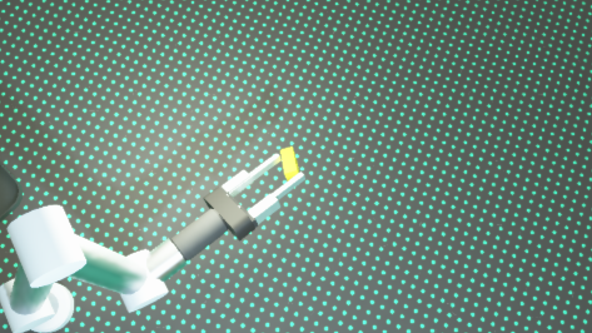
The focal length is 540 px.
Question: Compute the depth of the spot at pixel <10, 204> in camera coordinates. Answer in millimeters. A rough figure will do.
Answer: 917mm

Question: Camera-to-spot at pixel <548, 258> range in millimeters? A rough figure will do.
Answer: 1050mm

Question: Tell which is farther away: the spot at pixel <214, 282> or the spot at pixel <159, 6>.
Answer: the spot at pixel <159, 6>

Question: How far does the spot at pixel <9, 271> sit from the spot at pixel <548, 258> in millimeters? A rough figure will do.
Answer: 965mm

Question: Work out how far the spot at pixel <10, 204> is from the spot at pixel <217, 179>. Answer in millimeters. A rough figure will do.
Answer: 370mm

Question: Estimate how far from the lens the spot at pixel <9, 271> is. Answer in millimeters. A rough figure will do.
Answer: 887mm

